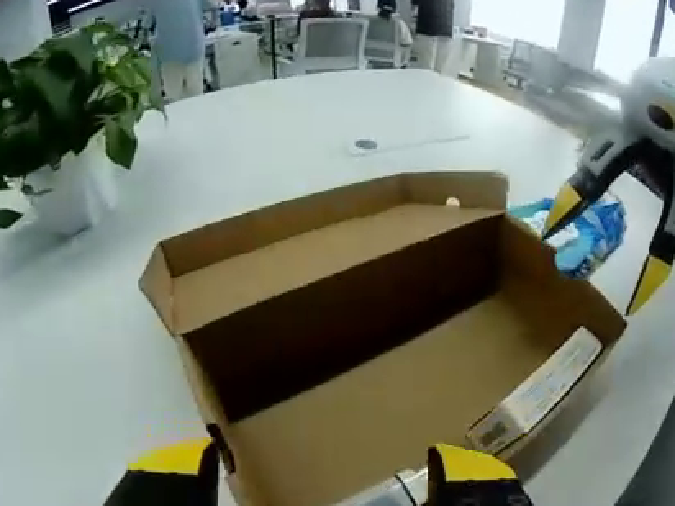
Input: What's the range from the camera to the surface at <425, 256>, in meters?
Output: 0.265 meters
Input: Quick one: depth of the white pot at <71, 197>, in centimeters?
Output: 36.9 centimeters
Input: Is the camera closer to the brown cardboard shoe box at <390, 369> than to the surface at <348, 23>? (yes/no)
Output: yes
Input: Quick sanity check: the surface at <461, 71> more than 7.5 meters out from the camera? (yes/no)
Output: no
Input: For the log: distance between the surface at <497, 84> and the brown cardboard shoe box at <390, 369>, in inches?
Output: 191.9 inches
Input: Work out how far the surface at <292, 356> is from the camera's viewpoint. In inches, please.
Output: 9.6 inches
